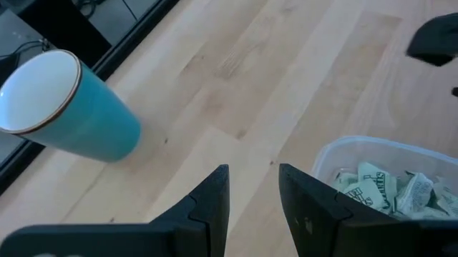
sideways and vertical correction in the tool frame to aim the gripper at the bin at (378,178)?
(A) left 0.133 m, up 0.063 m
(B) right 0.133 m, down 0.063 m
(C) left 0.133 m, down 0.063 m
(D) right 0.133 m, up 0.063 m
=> (B) right 0.133 m, down 0.063 m
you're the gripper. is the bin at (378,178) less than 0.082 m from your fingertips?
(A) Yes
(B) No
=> (B) No
